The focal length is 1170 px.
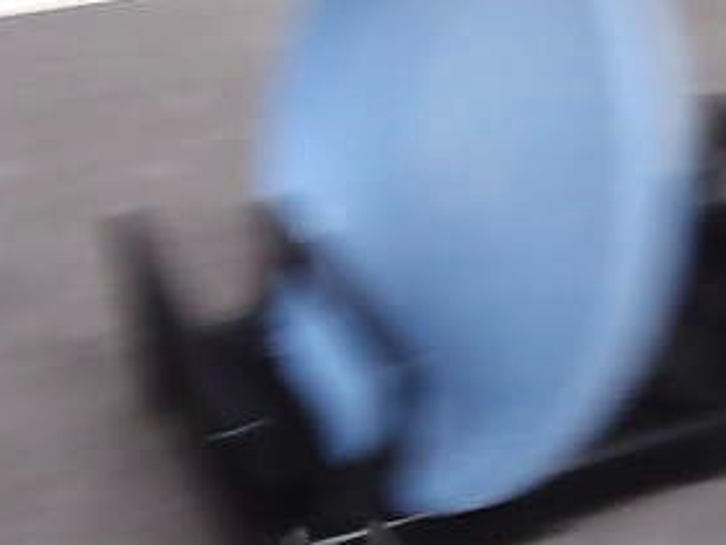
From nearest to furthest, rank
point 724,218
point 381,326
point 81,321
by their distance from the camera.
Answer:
point 381,326, point 724,218, point 81,321

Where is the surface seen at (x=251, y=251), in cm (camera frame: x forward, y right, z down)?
(50.9, -4.8, -0.9)

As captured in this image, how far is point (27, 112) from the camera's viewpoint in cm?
62.2

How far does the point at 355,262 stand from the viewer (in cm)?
41.5

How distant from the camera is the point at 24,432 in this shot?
1.369ft

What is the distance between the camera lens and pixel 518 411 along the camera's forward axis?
0.313 metres

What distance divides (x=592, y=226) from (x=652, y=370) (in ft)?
0.458

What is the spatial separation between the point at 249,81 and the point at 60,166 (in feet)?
0.409

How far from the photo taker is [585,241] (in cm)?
28.6

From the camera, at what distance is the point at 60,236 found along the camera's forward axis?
524 mm

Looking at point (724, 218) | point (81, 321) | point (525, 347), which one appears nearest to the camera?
point (525, 347)

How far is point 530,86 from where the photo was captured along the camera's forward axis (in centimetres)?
32.5

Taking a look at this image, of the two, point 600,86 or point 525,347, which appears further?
point 525,347

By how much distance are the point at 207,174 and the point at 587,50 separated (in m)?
0.307

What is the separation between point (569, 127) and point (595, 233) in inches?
1.32

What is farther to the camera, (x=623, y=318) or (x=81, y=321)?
(x=81, y=321)

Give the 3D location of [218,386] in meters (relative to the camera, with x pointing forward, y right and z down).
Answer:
(0.320, -0.040, 0.031)

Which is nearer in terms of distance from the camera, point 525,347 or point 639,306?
point 639,306

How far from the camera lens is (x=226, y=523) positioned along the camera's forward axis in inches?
15.00

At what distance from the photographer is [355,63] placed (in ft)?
1.381

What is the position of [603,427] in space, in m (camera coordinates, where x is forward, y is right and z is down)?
(0.391, 0.080, 0.052)

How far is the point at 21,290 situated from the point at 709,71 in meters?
0.387

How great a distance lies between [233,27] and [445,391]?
1.324 ft
